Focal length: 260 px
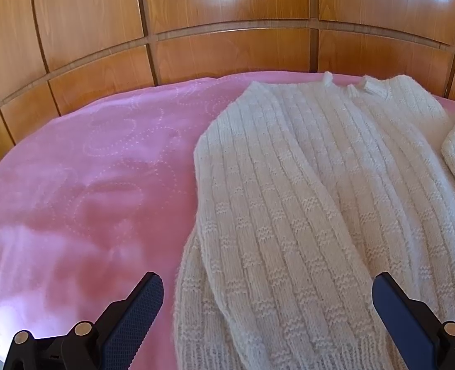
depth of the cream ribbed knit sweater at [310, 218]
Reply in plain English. Roughly 20.3 cm.
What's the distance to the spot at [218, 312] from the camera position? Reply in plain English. Approximately 16.2 cm.
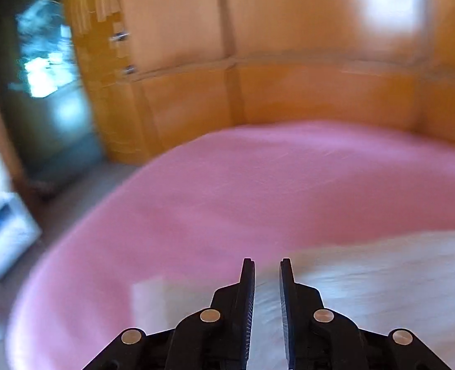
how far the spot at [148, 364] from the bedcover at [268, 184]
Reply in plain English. Roughly 25.9 cm.
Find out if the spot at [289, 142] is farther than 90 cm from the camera nope
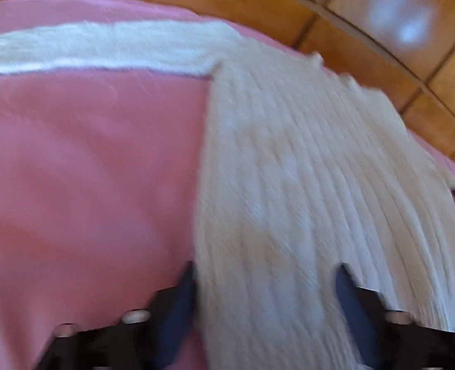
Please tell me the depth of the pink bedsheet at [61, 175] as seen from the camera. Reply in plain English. Roughly 12.1 cm from the viewpoint.
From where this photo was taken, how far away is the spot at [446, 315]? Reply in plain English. Roughly 13.7 cm.
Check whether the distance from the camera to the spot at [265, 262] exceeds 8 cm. yep
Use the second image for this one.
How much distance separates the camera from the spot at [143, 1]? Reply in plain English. Roughly 52.3 cm.
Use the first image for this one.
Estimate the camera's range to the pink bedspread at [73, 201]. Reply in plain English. 31.2 cm, roughly.
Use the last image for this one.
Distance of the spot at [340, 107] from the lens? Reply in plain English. Roughly 32.3 cm.
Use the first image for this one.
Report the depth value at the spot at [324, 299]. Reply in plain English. 14.7 cm from the camera.
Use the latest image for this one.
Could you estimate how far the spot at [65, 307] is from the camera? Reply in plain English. Looks like 8.2 cm.
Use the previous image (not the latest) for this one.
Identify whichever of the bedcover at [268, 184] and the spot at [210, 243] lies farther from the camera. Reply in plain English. It would be the bedcover at [268, 184].
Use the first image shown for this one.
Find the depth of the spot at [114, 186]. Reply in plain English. I'd estimate 32.4 cm.
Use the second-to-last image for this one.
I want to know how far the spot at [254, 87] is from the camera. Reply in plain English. Depth: 51.0 cm.
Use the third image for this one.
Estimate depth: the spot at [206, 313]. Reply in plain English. Close to 10.5 cm.
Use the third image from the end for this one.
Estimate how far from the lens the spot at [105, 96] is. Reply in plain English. Close to 65.6 cm.
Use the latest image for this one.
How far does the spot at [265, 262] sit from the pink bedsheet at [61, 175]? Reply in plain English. Close to 12.4 cm.
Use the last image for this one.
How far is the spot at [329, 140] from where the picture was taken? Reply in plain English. Estimated at 24.6 cm.
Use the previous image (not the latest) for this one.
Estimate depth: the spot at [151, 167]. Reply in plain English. The spot at [151, 167] sits about 37.2 cm away.
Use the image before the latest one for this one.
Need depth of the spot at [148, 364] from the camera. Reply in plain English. Roughly 6.2 cm.
